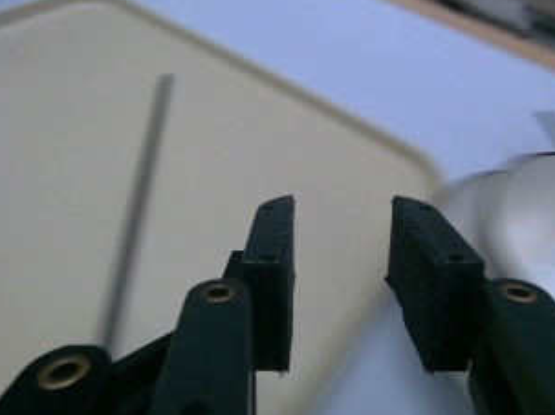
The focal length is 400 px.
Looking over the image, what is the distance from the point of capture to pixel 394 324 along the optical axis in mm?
200

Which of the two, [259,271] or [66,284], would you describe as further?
[66,284]

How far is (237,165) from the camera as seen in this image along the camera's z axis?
0.26 m

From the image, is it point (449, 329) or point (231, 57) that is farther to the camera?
point (231, 57)

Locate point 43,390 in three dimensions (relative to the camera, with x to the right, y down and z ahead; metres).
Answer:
(-0.031, 0.025, 0.056)

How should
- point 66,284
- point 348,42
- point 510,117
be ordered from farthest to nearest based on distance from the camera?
point 348,42 > point 510,117 > point 66,284

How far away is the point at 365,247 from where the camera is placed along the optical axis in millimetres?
225

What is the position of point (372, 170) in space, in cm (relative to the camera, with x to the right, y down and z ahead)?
(6.4, -2.5, 26.4)

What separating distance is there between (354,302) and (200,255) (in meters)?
0.09

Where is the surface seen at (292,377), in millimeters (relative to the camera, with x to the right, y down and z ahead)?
(7, 77, 180)

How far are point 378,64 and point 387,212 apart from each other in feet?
0.57

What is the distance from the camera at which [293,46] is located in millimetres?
362

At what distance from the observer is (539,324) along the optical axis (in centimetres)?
5.8

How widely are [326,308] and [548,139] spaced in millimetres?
240

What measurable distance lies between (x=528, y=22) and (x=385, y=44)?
1475mm

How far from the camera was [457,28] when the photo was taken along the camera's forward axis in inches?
16.13

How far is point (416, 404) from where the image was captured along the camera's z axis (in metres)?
0.18

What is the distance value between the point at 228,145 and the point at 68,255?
116mm

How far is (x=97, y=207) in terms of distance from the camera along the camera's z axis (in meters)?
0.23

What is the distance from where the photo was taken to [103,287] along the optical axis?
0.670 ft

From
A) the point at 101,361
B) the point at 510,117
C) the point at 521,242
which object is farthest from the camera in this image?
the point at 510,117

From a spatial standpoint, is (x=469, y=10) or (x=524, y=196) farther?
(x=469, y=10)

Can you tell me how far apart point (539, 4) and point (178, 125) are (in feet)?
4.49
